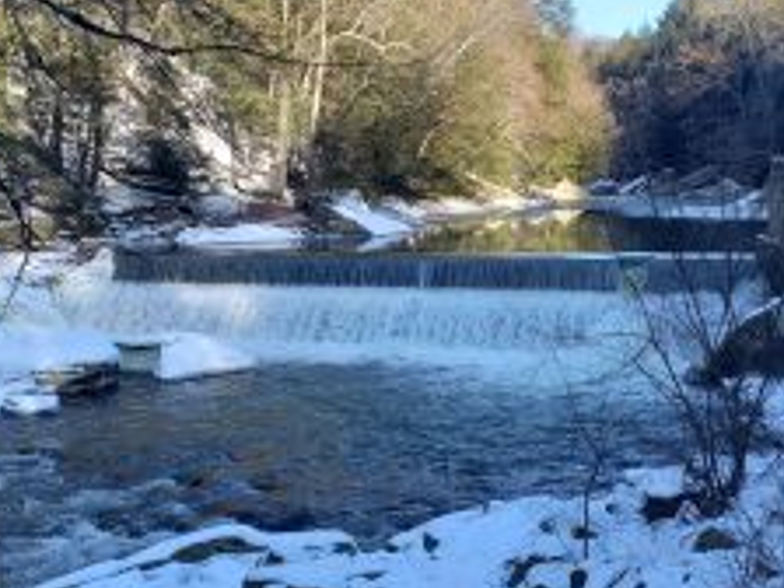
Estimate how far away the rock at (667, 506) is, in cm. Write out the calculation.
Edges: (640, 509), (687, 506)
True size ≈ 33.3 cm
Size in the image = √((687 − 640)² + (509 − 506)²) = 47 px
Focal length ≈ 1360 px
Distance from the camera = focal length × true size / size in the image = 1360 × 33.3 / 47 = 963.6 cm
